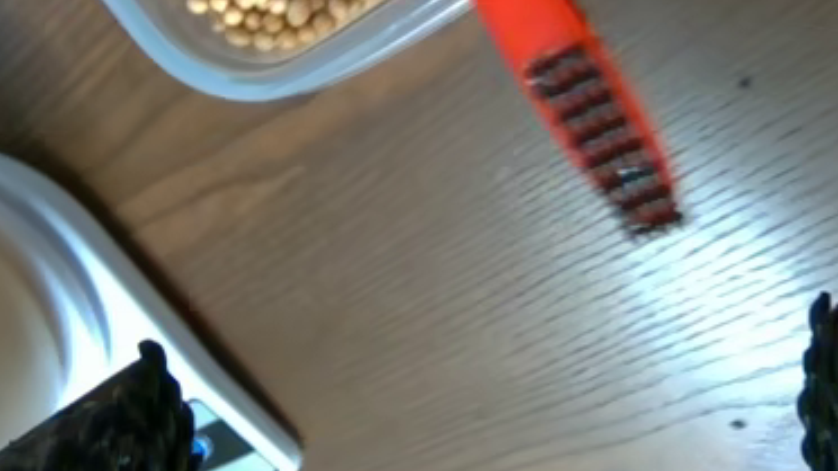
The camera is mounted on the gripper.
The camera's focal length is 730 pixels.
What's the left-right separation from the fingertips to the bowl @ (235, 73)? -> The left/right gap between the gripper fingers and the bowl @ (235, 73) measures 2.5 inches left.
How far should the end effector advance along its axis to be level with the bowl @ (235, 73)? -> Only counting the approach direction, the bowl @ (235, 73) is forward of the fingertip plane by 4.6 inches.
